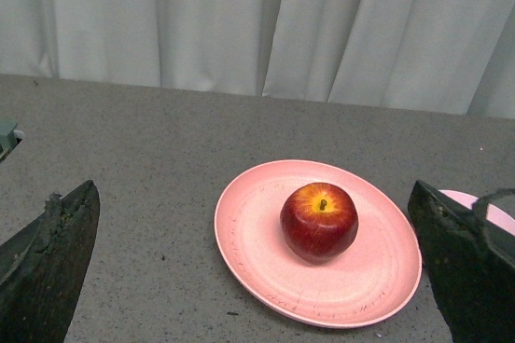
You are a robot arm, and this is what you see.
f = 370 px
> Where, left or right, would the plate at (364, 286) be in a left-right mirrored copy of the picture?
left
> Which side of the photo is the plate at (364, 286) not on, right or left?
left
